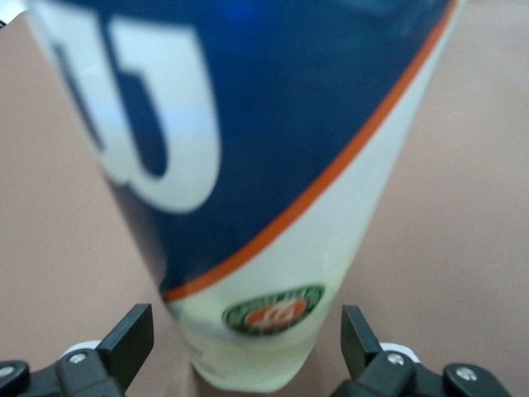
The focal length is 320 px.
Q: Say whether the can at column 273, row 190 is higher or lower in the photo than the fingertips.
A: Higher.
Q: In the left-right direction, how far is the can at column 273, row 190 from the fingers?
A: Right by 0.012 metres.
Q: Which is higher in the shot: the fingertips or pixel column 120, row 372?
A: The fingertips.
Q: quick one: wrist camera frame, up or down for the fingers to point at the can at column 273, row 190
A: Up.
